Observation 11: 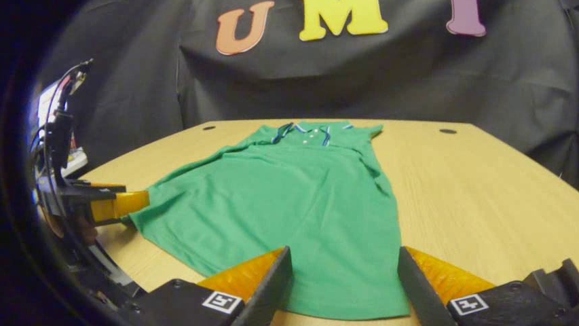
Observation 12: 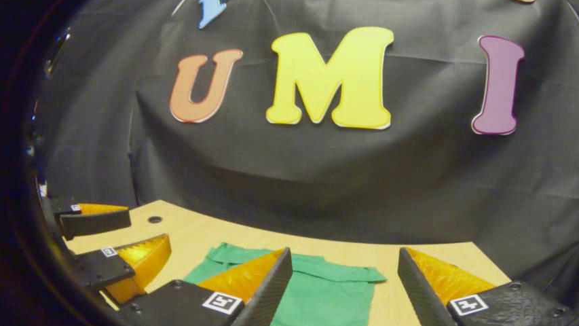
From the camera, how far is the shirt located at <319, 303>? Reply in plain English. 32.1 centimetres, roughly.
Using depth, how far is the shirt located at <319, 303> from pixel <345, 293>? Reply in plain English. Around 6.1 centimetres.
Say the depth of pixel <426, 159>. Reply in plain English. That's 45.8 centimetres.
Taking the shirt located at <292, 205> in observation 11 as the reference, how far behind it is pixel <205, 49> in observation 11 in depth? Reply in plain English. It's 65.3 centimetres farther away.
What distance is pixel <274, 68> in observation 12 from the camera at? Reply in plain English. 60.6 centimetres from the camera.
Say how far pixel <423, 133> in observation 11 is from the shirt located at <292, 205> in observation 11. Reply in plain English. roughly 45.3 centimetres
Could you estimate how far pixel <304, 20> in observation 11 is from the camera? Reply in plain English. Pixel <304, 20> in observation 11 sits about 70.1 centimetres away.
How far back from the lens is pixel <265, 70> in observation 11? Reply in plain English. 85.7 centimetres, roughly.
